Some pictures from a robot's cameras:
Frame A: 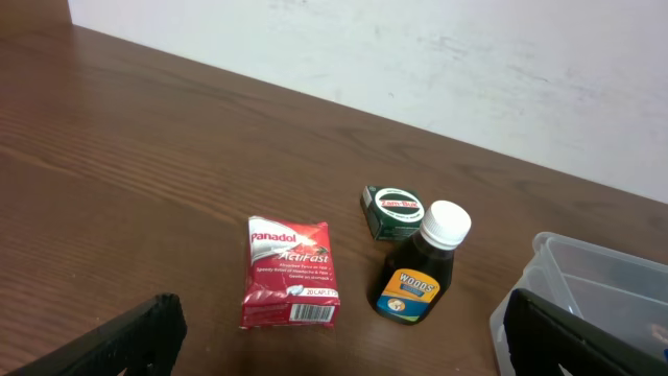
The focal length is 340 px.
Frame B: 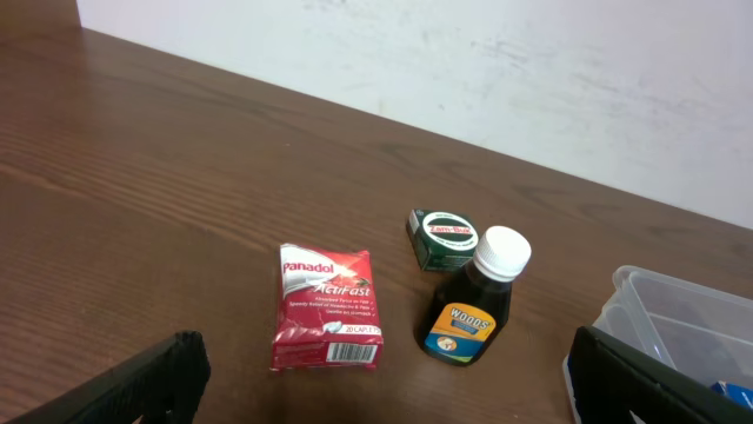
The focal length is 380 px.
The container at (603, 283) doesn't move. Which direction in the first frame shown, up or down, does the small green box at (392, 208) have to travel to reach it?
Down.
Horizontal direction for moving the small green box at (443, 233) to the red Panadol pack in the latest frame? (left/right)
Left.
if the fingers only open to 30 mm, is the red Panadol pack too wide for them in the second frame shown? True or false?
True.
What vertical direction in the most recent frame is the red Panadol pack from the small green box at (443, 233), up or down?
Down.
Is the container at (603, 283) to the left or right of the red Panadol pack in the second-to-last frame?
Right.
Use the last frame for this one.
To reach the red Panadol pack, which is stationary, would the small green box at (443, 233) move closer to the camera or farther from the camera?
Closer.
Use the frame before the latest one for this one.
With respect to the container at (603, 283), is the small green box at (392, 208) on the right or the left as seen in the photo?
Left.
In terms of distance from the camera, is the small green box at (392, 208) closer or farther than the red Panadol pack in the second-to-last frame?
Farther.
